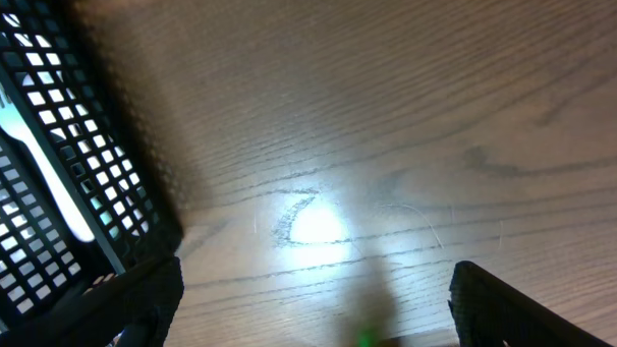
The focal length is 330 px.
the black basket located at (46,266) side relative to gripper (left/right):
left
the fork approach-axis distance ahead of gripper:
18.5 cm
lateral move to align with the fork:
25.0 cm left
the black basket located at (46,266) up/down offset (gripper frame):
12.5 cm down
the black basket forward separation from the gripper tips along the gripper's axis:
14.3 cm
